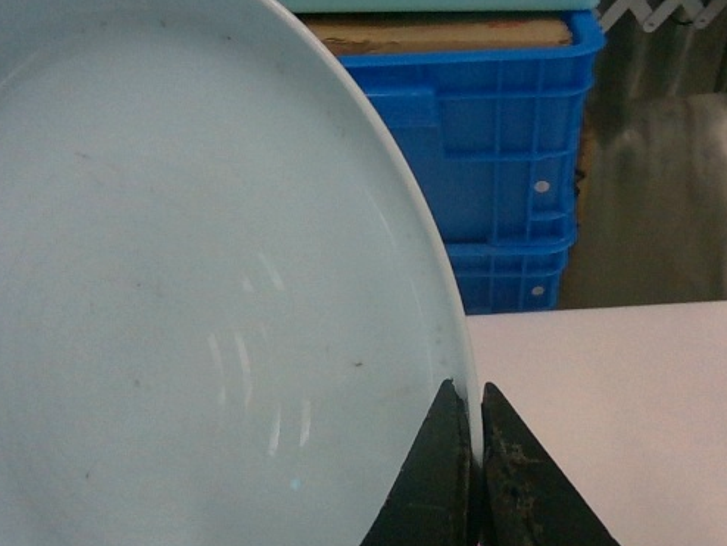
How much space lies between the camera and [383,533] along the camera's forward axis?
0.067 metres

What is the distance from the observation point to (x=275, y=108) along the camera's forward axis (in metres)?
0.113

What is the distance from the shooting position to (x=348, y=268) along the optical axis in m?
0.110

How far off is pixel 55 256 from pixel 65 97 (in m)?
0.036

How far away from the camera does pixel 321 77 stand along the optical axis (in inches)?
3.89

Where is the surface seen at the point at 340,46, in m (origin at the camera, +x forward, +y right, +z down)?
(0.416, -0.016, -0.160)

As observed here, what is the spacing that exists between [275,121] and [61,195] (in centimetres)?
6.0

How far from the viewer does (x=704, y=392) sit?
0.408 metres

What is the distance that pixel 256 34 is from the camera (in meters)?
0.105

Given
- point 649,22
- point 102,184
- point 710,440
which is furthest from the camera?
point 649,22

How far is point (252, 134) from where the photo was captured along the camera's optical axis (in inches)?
4.59

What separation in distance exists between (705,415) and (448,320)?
390 millimetres

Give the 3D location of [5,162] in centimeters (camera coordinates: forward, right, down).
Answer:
(14.5, -8.4, -2.6)

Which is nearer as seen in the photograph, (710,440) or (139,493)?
(139,493)

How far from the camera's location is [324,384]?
11.4 cm

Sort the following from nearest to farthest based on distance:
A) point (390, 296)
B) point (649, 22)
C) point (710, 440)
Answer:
point (390, 296)
point (710, 440)
point (649, 22)

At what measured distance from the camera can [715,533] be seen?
33.7 centimetres

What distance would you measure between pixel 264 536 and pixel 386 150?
82 millimetres

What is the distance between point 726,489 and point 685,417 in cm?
5.4

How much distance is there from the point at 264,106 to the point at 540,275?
40.5 cm

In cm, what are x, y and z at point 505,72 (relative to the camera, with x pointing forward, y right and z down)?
(37.9, 9.3, -13.2)

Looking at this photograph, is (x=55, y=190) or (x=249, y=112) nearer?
(x=249, y=112)

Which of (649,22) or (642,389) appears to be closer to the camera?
(642,389)
